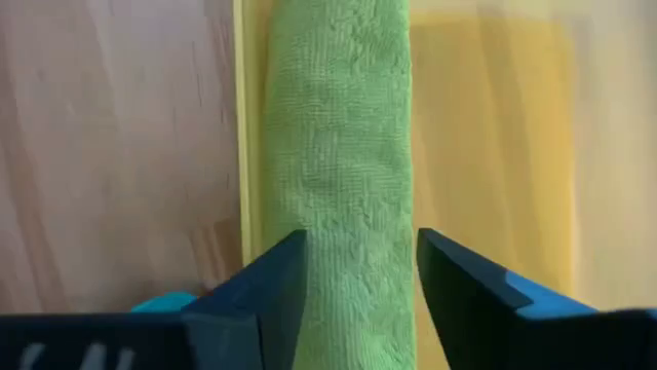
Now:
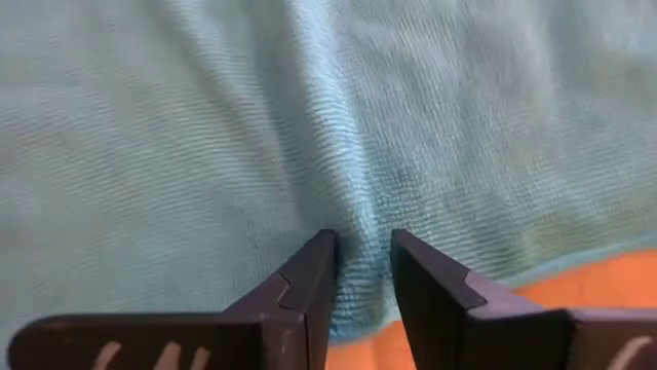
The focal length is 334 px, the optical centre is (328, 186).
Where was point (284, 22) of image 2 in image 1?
out of view
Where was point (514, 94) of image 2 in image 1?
[67, 58]
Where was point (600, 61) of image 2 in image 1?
[155, 32]
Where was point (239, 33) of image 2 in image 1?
out of view
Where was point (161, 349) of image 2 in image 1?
on the gripper
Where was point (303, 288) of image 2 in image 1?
on the gripper
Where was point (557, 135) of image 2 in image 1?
[110, 97]
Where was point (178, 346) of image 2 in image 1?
on the gripper
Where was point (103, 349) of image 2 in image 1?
on the gripper
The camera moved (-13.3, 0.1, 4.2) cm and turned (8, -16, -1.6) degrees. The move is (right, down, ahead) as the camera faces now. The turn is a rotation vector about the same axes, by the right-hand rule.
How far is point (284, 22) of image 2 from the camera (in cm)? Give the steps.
Same point in image 1: out of view, so can't triangulate
Estimated depth ≈ 12.9 cm
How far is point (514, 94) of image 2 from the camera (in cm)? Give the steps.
Same point in image 1: (67, 58)
Lens distortion: small
With the camera's turn undone = (67, 58) rotated by (-8, 16, 1.6) degrees = (202, 119)
Parallax in x = 202 - 514 = -312 px
Pixels from centre = 202 - 328 = -126 px
Depth = (focal length · move right - pixels from centre · move ahead) / parallax = (334 · (-13.3) - (-126) · 4.2) / (-312) = (-4442.2 - (-529.2)) / (-312) = -3913 / (-312) = 12.5 cm
